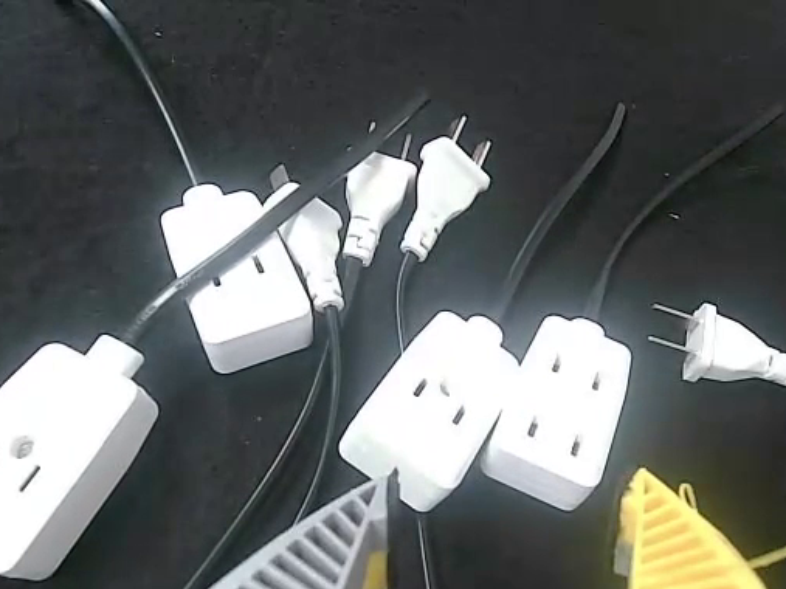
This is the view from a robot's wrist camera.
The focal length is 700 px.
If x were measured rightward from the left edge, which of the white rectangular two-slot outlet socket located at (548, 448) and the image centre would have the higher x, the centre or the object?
the object
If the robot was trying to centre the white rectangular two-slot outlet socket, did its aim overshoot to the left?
yes
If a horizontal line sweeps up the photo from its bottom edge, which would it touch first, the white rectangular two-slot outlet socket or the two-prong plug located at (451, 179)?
the white rectangular two-slot outlet socket
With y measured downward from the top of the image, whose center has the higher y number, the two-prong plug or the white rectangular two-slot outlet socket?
the white rectangular two-slot outlet socket
